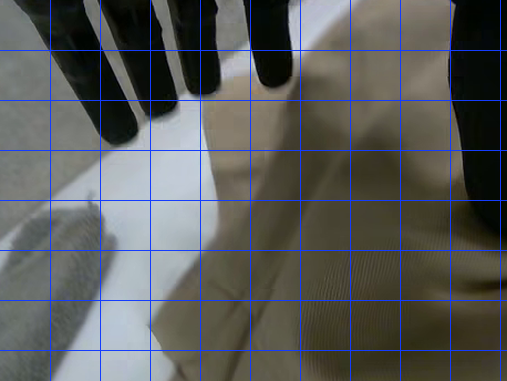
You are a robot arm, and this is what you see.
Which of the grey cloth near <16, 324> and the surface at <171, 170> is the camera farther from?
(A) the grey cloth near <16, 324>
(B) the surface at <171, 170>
B
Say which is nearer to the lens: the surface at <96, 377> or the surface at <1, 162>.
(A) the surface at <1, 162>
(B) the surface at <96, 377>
B
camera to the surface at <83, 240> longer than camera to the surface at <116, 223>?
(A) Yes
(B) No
B
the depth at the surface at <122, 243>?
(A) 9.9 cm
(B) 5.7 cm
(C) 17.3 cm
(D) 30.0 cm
D
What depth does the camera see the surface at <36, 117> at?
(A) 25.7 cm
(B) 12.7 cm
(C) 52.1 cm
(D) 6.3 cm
C
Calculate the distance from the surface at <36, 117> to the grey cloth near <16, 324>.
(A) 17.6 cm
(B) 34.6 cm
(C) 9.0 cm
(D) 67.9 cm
B
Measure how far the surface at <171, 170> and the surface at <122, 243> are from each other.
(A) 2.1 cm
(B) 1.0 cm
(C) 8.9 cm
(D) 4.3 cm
C
